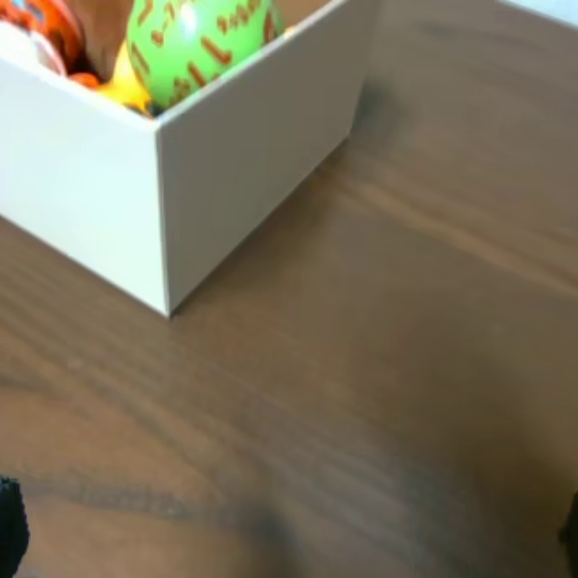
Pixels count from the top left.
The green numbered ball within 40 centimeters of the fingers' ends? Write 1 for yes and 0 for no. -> 1
